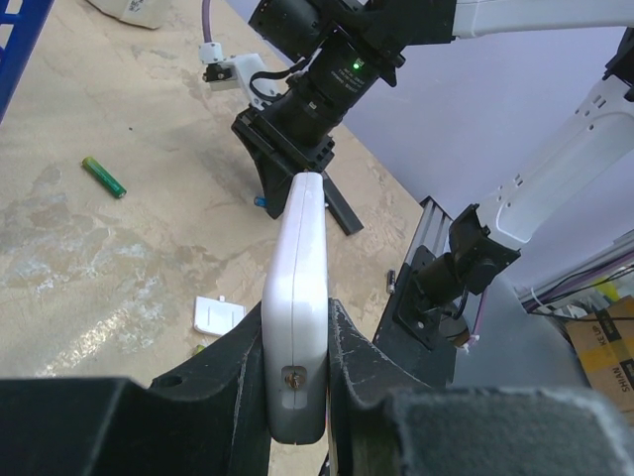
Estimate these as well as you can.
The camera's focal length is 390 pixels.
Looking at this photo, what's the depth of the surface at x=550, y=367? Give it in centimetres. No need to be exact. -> Roughly 70 cm from the viewpoint.
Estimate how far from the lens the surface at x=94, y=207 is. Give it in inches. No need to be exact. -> Estimated at 13 in.
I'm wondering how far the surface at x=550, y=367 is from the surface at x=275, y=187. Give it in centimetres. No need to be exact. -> Approximately 62 cm.
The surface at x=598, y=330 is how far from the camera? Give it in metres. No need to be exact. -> Maybe 0.78 m.
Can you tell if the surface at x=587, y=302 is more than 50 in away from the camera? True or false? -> False.
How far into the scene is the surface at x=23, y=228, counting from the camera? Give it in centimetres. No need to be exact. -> 28 cm, roughly.
